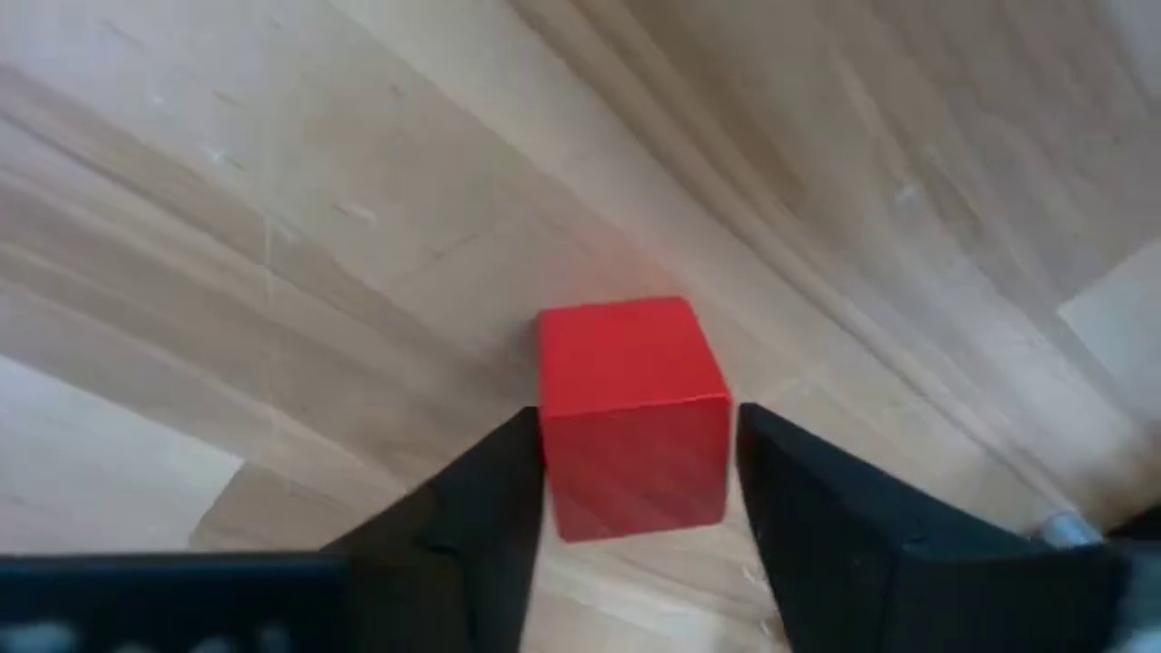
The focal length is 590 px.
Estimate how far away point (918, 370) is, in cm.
12.5
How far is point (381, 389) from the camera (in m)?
0.116
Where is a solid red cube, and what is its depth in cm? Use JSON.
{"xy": [635, 392], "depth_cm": 9.2}
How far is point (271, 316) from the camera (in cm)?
10.6
